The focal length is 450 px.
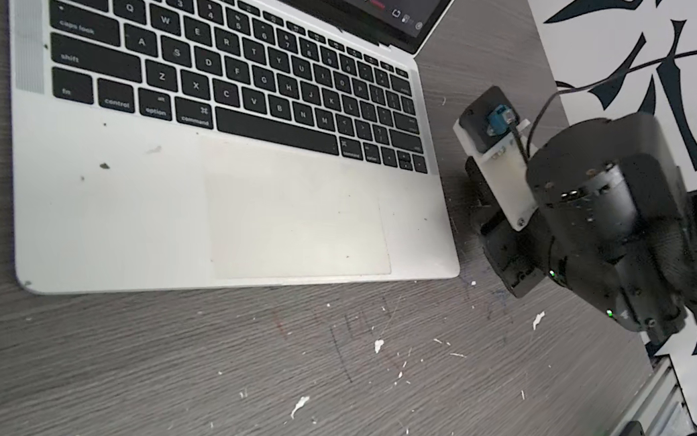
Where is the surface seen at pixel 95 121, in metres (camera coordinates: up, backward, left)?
(0.045, -0.260, 0.128)

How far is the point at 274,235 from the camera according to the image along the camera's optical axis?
0.982 ft

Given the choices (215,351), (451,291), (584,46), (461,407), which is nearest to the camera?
(215,351)

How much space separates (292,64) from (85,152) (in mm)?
161

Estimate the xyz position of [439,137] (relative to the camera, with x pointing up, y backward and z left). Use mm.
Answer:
(76, -461, -96)

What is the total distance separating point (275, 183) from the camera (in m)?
0.314

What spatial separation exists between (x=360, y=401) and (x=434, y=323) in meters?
0.099

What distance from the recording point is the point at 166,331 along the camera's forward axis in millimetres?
247

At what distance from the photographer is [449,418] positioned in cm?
34.2

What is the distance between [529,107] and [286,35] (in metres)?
0.397

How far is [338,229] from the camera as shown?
0.333 m

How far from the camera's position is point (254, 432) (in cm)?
25.4

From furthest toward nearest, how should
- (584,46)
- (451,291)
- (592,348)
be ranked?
(584,46) > (592,348) > (451,291)

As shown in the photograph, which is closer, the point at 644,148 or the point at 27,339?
the point at 644,148

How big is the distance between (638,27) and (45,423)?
847mm

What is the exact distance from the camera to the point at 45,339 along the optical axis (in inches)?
8.57

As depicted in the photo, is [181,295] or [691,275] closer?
[691,275]

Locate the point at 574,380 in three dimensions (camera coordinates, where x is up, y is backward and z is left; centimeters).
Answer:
(-17.4, -47.2, -26.1)

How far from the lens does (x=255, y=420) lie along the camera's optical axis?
0.257 m

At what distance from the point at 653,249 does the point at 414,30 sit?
1.003 feet

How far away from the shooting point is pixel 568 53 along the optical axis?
30.33 inches

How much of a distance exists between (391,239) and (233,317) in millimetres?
143

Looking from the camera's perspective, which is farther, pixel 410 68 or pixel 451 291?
pixel 410 68
